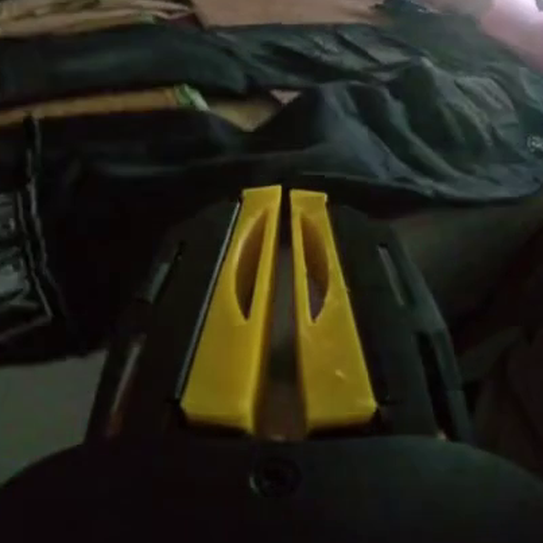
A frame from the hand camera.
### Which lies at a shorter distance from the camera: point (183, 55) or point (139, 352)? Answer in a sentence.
Checking point (183, 55) against point (139, 352), the one with less depth is point (139, 352).

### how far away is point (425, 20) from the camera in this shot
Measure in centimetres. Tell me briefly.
The image puts point (425, 20) at a depth of 77.1 centimetres.

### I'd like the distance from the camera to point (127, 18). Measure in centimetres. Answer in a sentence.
From where the picture was taken, point (127, 18) is about 42.2 centimetres away.

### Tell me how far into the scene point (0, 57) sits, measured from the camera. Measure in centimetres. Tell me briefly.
The distance from the camera to point (0, 57) is 28.3 centimetres.

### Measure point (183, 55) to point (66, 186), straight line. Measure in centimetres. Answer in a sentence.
The direct distance between point (183, 55) and point (66, 186) works out to 24.1 centimetres.

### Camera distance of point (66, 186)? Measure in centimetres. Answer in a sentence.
From the look of it, point (66, 186) is 21.1 centimetres from the camera.

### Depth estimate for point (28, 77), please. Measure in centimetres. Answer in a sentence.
In this image, the depth of point (28, 77) is roughly 27.8 centimetres.

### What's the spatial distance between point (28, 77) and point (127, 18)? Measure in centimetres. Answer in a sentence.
A string stretched from point (28, 77) to point (127, 18) would measure 22.5 centimetres.

